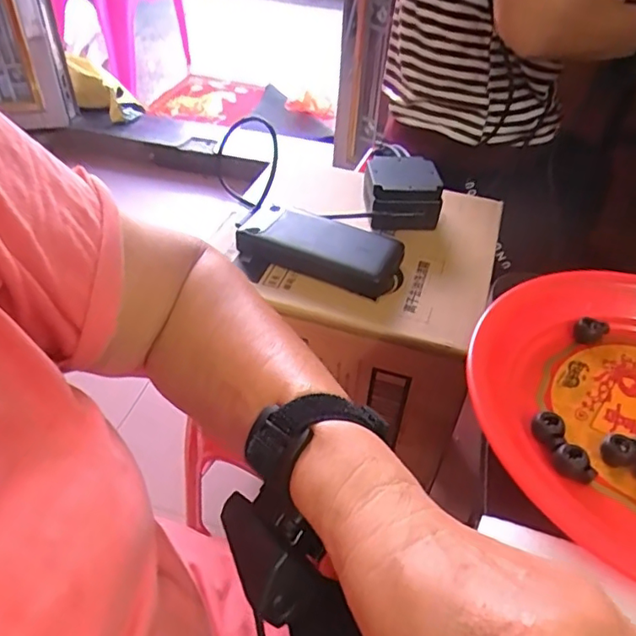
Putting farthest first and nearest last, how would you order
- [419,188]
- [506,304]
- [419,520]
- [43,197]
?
[419,188]
[506,304]
[43,197]
[419,520]

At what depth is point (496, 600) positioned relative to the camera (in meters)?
0.179

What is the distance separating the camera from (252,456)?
10.53 inches

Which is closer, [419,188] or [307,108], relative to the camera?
[419,188]

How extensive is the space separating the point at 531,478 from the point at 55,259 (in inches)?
9.79

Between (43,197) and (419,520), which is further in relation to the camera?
(43,197)

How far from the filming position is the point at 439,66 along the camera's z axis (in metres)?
0.756

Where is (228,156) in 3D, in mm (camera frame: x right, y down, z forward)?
(-299, -538, 1893)

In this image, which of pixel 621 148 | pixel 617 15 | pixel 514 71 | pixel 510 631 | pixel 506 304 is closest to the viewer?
pixel 510 631

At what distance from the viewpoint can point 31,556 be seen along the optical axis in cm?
19.6

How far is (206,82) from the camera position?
2465 millimetres

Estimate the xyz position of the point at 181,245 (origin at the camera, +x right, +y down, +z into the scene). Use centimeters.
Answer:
(-8.7, -4.6, 36.1)

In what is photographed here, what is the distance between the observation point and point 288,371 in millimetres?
292

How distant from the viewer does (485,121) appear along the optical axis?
30.77 inches

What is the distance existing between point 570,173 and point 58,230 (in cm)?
126.5

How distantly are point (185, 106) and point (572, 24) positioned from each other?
6.278ft

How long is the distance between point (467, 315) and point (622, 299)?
0.445 feet

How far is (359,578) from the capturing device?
0.208m

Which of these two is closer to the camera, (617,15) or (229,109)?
(617,15)

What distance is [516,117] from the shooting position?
2.578 ft

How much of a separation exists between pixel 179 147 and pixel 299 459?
186.6cm

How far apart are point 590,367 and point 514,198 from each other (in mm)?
508

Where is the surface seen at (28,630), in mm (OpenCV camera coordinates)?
(-95, 102, 186)
